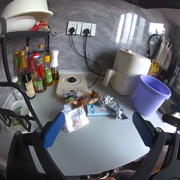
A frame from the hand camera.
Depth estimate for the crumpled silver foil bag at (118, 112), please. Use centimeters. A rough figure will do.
~35 cm.

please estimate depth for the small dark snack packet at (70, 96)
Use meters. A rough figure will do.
~0.34 m.

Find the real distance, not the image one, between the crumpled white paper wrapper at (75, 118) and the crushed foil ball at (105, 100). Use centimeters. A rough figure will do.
~15 cm.

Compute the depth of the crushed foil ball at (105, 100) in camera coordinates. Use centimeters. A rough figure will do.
~36 cm.

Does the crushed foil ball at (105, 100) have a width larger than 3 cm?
Yep.

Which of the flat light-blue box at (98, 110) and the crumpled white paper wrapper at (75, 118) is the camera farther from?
The flat light-blue box.

